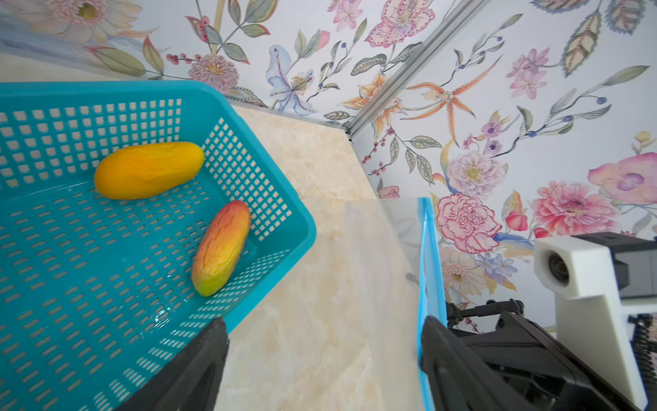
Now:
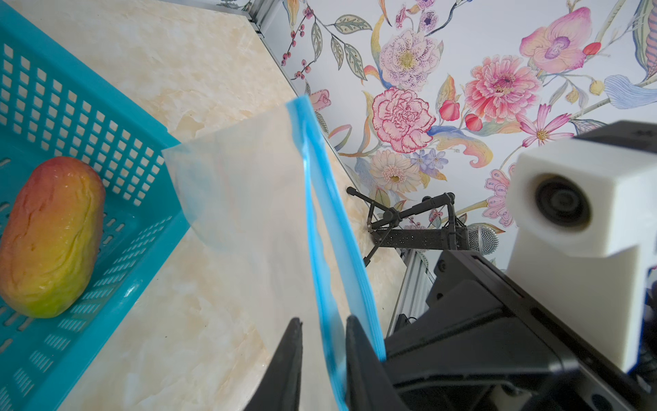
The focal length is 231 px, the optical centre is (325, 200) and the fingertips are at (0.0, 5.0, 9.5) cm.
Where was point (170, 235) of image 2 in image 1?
[290, 260]
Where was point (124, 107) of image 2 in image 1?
[281, 179]
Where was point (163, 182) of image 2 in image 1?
[284, 227]
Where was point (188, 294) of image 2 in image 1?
[272, 317]
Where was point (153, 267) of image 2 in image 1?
[273, 281]
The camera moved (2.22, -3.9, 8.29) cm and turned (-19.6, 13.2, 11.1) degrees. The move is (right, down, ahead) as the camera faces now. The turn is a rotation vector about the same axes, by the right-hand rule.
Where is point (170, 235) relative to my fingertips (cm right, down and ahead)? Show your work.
Same point in image 1: (290, 260)
Lens distortion: small
Corrected for the turn = (290, 260) rotated by (19.6, -13.2, -11.1) degrees = (240, 192)
Shift in x = 240 - 170 = 70 px
Pixels from centre = 240 - 325 = -85 px
Depth = (focal length * move right - pixels from centre * move ahead) / shift = (231 * 2.22 - (-85) * 8.29) / 70 = (512.82 - (-704.65)) / 70 = 1217.47 / 70 = 17.4 cm
Right of the camera = (x - centre x) * depth / focal length = (170 - 325) * 17.4 / 231 = -11.7 cm
Down from the camera = (y - centre y) * depth / focal length = (235 - 200) * 17.4 / 231 = 2.6 cm
From the fingertips = (right, down, depth) - fingertips = (-11.7, 2.6, 17.4) - (0.0, 5.0, 9.5) = (-11.7, -2.4, 7.9) cm
Is that point where the fingertips would close? no
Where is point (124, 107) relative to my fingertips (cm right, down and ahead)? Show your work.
Same point in image 1: (281, 179)
Lens distortion: small
Corrected for the turn = (281, 179) rotated by (19.6, -13.2, -11.1) degrees = (202, 105)
Shift in x = 202 - 124 = 78 px
Pixels from centre = 202 - 325 = -123 px
Depth = (focal length * move right - pixels from centre * move ahead) / shift = (231 * 2.22 - (-123) * 8.29) / 78 = (512.82 - (-1019.67)) / 78 = 1532.49 / 78 = 19.6 cm
Right of the camera ~ -17.1 cm
Down from the camera ~ -7.4 cm
From the fingertips = (right, down, depth) - fingertips = (-17.1, -7.4, 19.6) - (0.0, 5.0, 9.5) = (-17.1, -12.4, 10.1) cm
Is that point where the fingertips would close? no
